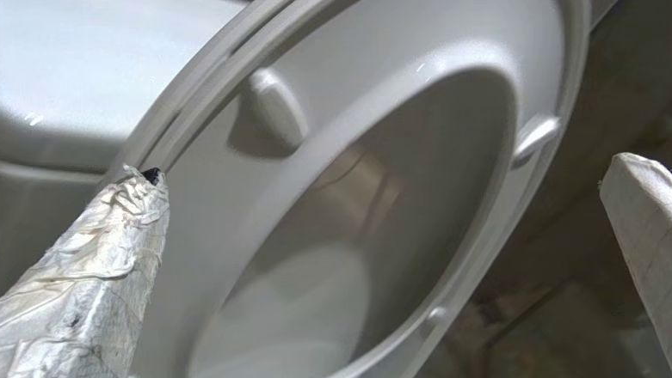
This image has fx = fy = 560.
Q1. What's the z-distance of point x=516, y=1 from the camera?
A1. About 0.296 metres from the camera.

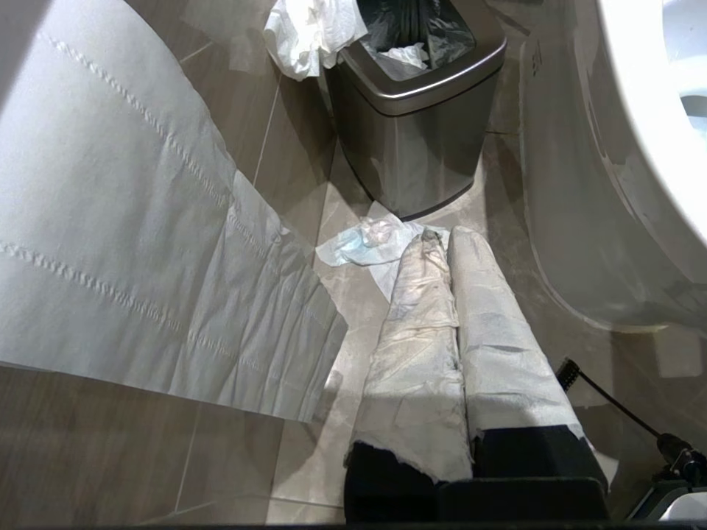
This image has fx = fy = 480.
Q2. What's the z-distance of point x=439, y=97 from the camera?
A2. About 0.512 metres from the camera.

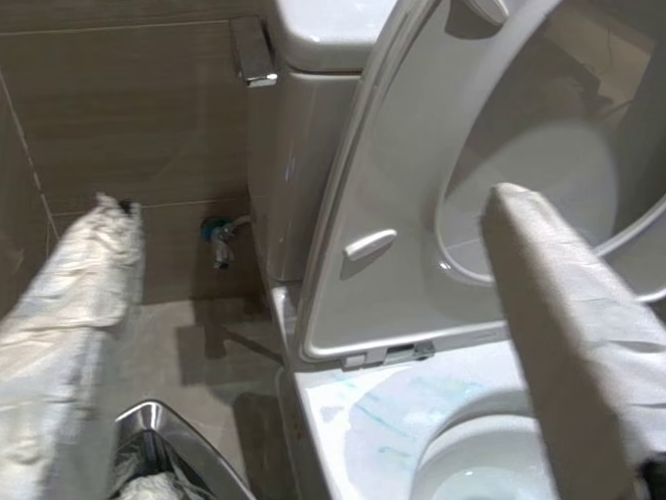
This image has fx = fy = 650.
Q3. What's the z-distance of point x=18, y=204 from the camera?
A3. About 0.728 metres from the camera.

